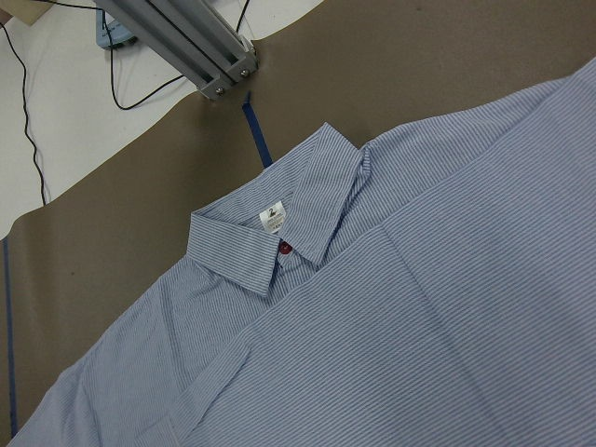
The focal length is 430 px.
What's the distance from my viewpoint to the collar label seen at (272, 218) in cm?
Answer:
39.5
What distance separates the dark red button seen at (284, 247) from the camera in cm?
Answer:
37.8
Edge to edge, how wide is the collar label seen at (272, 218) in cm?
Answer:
2.4
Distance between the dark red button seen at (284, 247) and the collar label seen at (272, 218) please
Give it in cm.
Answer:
3.3
